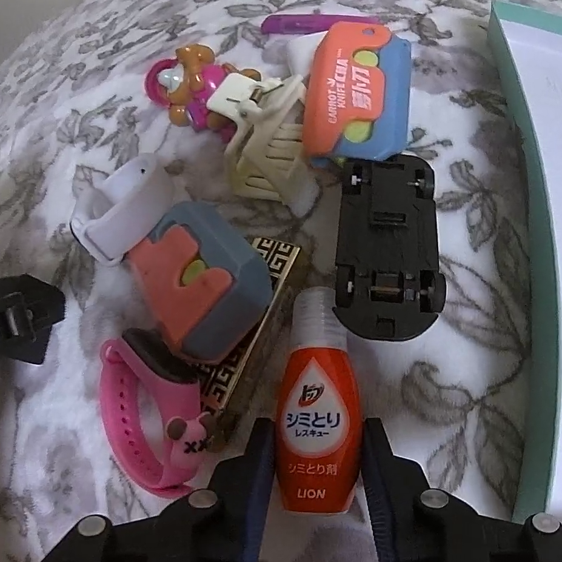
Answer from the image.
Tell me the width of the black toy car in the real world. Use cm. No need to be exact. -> 3 cm
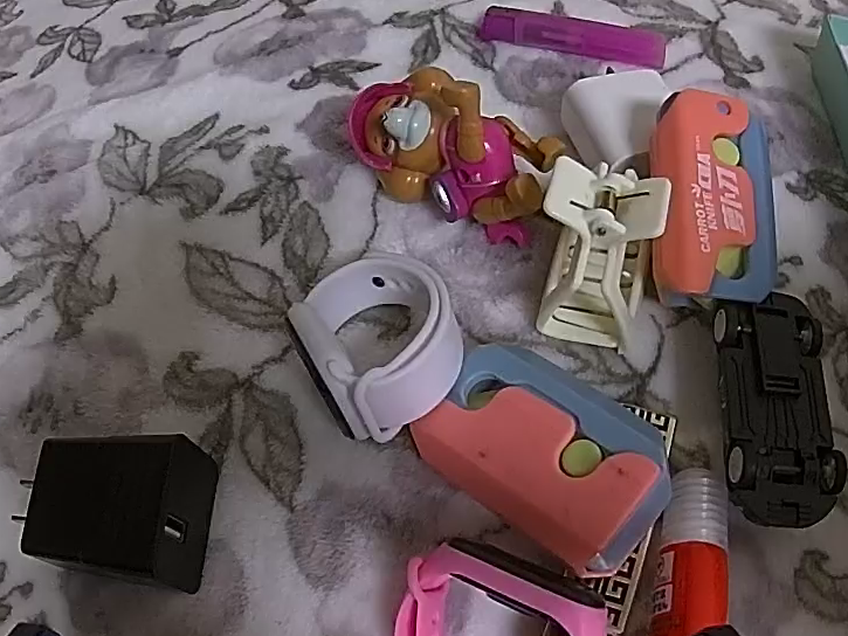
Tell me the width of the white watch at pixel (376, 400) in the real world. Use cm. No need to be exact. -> 4 cm
